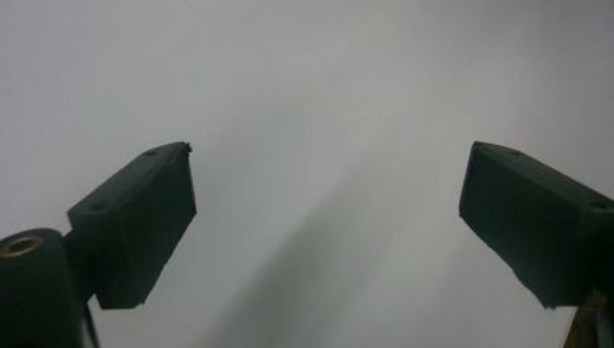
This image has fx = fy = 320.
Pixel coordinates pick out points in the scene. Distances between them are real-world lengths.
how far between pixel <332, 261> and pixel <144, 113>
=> 132 millimeters
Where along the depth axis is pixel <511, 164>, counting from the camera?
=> 78 millimeters
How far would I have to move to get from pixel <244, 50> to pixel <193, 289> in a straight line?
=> 148 millimeters
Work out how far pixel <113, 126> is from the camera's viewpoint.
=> 171 millimeters
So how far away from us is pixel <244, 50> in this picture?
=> 205 millimeters
